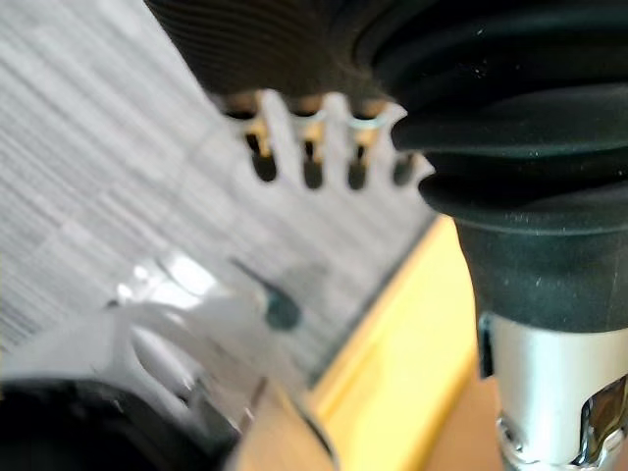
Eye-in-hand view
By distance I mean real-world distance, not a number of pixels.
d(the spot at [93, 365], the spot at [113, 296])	0.466 m.
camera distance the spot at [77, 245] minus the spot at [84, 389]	0.381 m.
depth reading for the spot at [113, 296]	0.497 m.
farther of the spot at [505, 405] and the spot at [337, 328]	The spot at [337, 328].
